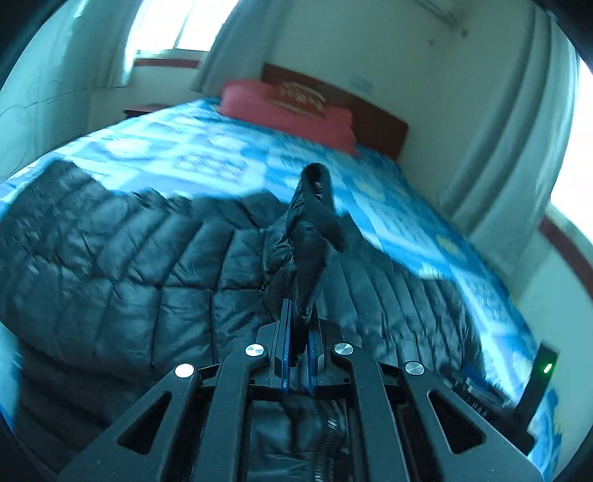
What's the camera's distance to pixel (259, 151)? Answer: 0.668 m
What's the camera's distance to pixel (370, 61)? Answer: 1.179 m
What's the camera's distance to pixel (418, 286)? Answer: 0.341 m
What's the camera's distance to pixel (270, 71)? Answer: 1.192 m
